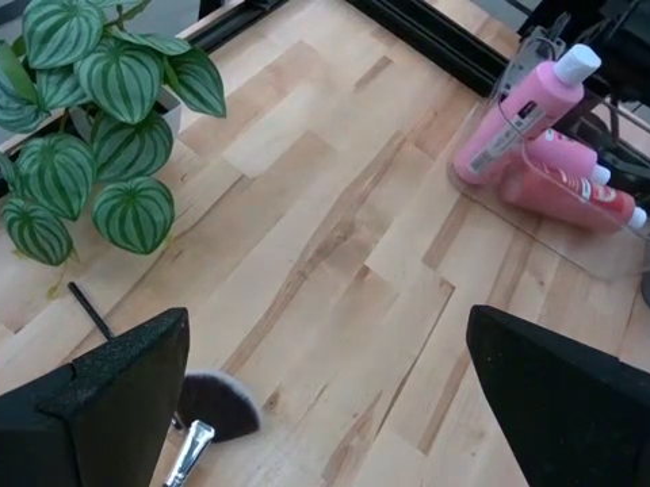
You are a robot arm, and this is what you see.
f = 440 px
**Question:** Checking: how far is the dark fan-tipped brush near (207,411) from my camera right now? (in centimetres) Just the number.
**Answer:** 30.9

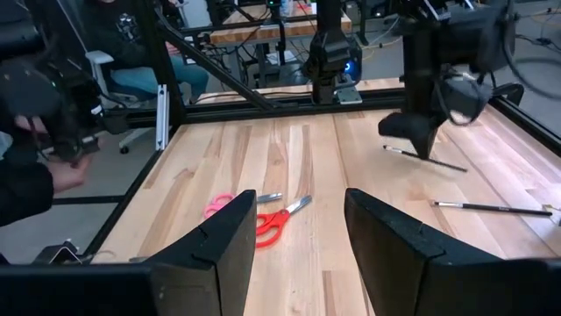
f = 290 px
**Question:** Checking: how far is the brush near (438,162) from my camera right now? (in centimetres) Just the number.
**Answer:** 48.2

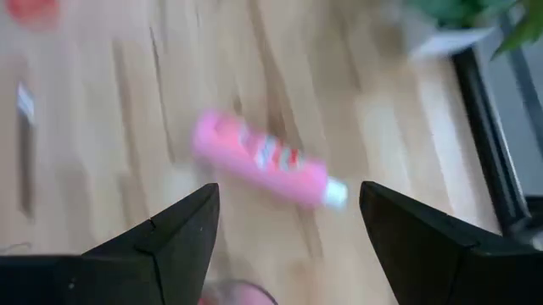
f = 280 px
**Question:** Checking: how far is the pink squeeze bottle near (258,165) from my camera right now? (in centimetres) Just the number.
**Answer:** 26.0

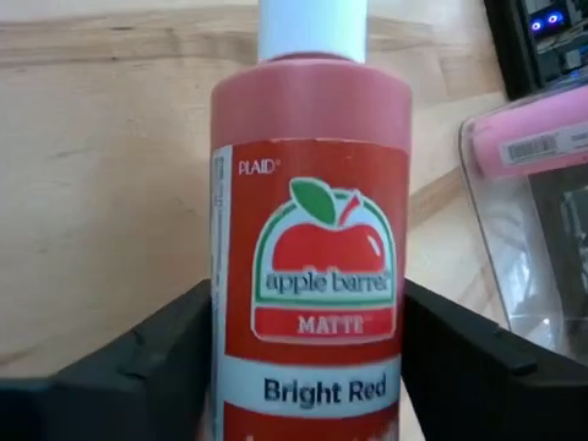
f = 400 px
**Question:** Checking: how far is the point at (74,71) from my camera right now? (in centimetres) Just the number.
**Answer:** 10.5

